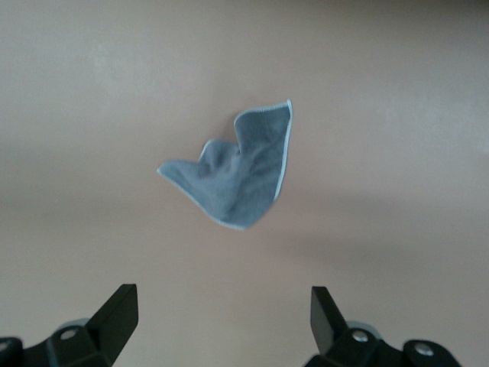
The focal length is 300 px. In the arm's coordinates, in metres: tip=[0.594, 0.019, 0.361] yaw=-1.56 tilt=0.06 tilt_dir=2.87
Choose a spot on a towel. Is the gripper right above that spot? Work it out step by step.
Towel: at (233, 183)
Spot straight below the gripper: (241, 184)
Gap right in the picture ≈ -0.012 m
Gap up in the picture ≈ 0.007 m
Picture right, in the arm's axes = (cos(yaw), sin(yaw)) = (cos(-1.56), sin(-1.56)) = (0.011, -1.000)
Picture up, in the arm's axes = (-sin(yaw), cos(yaw)) = (1.000, 0.011)
Move = gap right * picture right + gap up * picture up = -0.012 * (0.011, -1.000) + 0.007 * (1.000, 0.011) = (0.007, 0.012) m
Goal = tip + move = (0.594, 0.019) + (0.007, 0.012) = (0.601, 0.031) m
Distance to move = sqrt(0.007^2 + 0.012^2) = 0.014 m
Lined up (within 0.02 m)? 0.014 < 0.02, so yes
